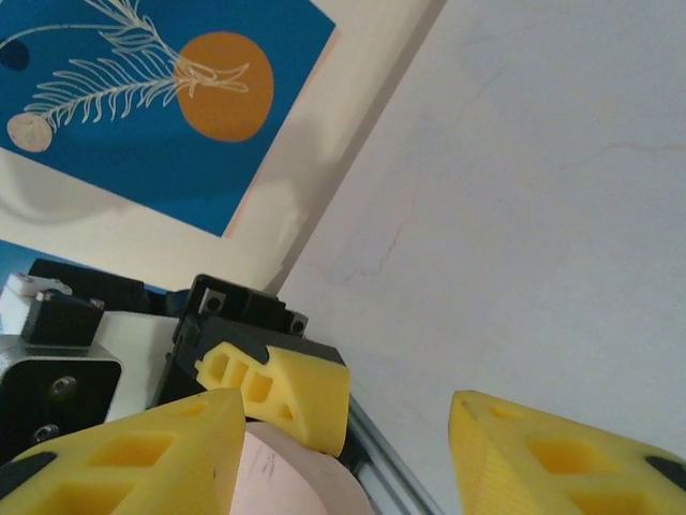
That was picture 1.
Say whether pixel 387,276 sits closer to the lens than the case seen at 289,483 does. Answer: no
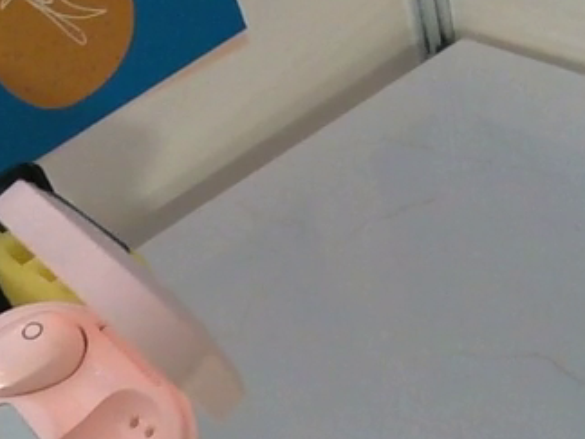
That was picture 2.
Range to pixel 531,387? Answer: roughly 52 centimetres
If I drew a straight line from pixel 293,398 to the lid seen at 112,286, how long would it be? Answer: roughly 48 centimetres
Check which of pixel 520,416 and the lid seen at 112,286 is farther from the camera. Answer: pixel 520,416
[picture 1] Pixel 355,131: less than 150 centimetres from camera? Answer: yes
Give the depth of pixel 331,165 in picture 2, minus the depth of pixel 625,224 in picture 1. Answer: 41 centimetres
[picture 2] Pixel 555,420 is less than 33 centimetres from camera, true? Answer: no
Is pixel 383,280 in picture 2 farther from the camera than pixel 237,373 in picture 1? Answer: yes
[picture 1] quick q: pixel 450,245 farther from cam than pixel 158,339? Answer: yes
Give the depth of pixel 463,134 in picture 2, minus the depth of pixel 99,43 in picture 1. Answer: 22 centimetres
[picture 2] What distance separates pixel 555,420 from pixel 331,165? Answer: roughly 39 centimetres
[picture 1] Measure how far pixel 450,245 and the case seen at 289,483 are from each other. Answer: roughly 46 centimetres
